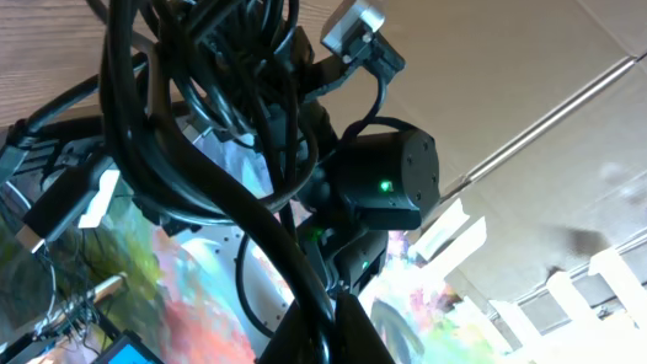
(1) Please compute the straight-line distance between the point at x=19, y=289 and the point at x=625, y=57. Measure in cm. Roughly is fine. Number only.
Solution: 182
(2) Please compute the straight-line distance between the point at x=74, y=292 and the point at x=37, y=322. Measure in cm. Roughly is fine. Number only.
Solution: 13
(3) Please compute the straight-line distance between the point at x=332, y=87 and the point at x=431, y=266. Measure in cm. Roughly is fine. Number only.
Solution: 83
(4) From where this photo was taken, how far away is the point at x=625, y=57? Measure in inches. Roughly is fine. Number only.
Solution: 28
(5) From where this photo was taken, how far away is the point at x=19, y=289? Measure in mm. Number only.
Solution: 1375
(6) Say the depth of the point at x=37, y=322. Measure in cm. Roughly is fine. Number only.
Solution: 121
